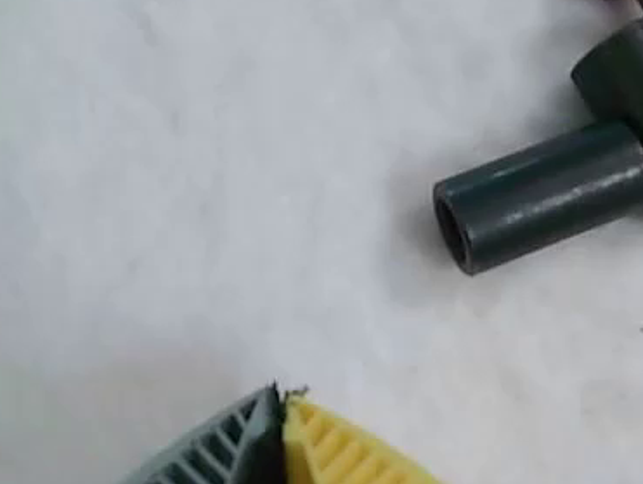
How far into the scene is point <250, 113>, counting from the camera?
17.1 cm
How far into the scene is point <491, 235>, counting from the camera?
14.7 cm
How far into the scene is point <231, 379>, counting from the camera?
15.9 cm
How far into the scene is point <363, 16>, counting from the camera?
17.4 cm
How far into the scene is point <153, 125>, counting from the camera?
17.2 cm
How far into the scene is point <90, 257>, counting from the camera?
16.5 cm
